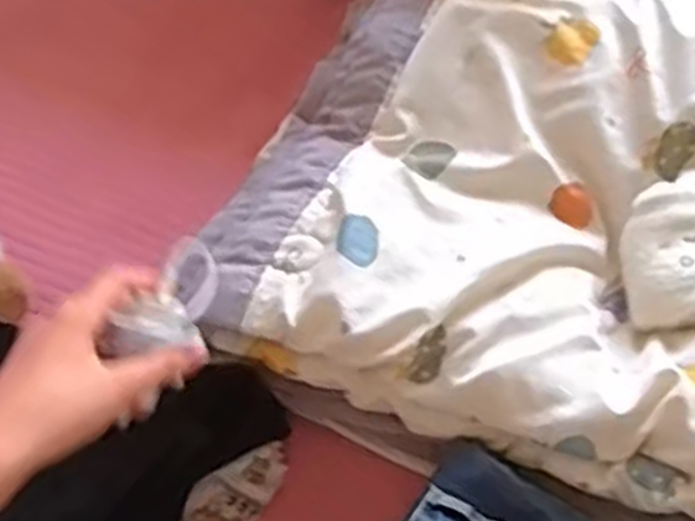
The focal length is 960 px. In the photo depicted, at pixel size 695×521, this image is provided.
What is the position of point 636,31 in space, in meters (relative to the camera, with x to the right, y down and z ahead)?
(0.221, -0.175, 0.727)

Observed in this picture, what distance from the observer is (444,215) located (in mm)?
656

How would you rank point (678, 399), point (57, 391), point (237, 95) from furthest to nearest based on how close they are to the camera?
point (237, 95) → point (678, 399) → point (57, 391)

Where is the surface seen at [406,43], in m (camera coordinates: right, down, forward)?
(0.047, -0.163, 0.737)

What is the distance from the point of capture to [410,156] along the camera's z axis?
0.701 m

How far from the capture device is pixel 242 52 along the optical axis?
3.088 ft

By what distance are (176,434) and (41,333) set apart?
138 millimetres

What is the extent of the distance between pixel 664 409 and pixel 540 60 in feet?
0.944

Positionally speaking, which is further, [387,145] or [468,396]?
[387,145]

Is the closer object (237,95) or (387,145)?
(387,145)

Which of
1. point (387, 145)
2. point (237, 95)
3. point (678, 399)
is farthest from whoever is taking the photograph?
point (237, 95)

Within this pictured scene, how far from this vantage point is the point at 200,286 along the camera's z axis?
0.568 meters

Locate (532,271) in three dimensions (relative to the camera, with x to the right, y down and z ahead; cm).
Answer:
(12.8, 0.8, 65.2)

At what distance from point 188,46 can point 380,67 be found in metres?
0.287

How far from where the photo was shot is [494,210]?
2.219 feet

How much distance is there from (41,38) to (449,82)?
438 millimetres

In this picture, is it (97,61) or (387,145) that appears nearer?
(387,145)

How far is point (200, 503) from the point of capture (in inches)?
25.37

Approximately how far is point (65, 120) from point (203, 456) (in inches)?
16.42

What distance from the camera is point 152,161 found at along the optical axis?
0.903 m

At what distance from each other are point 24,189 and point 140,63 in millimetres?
162

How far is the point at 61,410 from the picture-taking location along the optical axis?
47.5 cm

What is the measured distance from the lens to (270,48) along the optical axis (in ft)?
3.081
